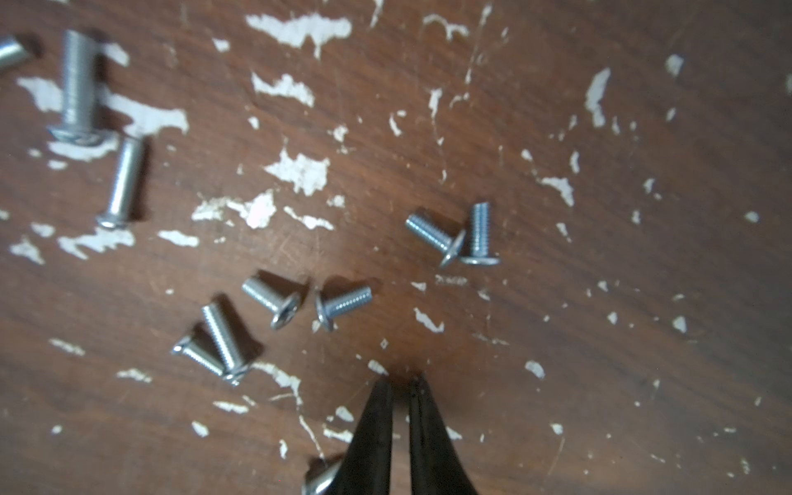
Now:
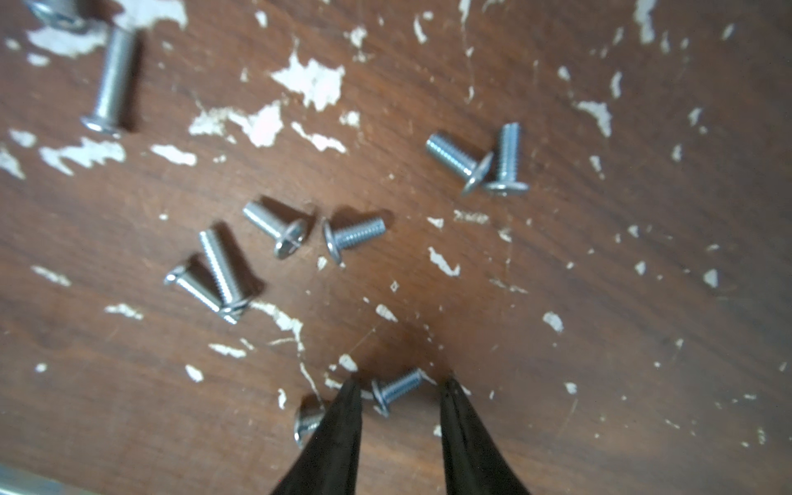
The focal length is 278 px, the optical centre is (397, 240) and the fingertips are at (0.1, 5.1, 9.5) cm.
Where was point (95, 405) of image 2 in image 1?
[107, 461]
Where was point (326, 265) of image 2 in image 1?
[320, 328]
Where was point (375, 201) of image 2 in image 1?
[362, 271]
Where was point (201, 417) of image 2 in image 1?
[207, 469]
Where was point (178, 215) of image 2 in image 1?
[183, 290]
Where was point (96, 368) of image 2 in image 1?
[108, 428]
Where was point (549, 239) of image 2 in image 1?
[525, 296]
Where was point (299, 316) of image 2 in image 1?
[297, 373]
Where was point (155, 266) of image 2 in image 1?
[162, 335]
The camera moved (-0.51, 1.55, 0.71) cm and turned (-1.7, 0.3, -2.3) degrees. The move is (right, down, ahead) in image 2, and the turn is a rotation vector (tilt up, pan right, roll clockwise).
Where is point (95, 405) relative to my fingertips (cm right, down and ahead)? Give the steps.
Match in image 1: (107, 461)
Lens distortion: small, but non-square pixels can throw off triangulation
Estimated depth ≈ 9.9 cm
Right of the camera ≈ -10.8 cm
Down from the camera ≈ 5.5 cm
From the fingertips = (right, down, depth) - fingertips = (-10.8, 5.5, 9.9) - (0.1, 5.1, 9.5) = (-10.9, 0.4, 0.4) cm
If I closed now, would that point be between the fingertips? no
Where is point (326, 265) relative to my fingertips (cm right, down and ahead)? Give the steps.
Match in image 1: (320, 328)
Lens distortion: small, but non-square pixels can throw off triangulation
Estimated depth ≈ 8.2 cm
Right of the camera = (x - centre x) · depth / focal length = (326 - 397) · 8.2 / 278 = -2.1 cm
Down from the camera = (y - centre y) · depth / focal length = (265 - 240) · 8.2 / 278 = 0.7 cm
From the fingertips = (right, down, depth) - fingertips = (-2.1, 0.7, 8.2) - (0.1, 5.1, 9.5) = (-2.2, -4.4, -1.3) cm
If I closed now, would that point be between the fingertips? no
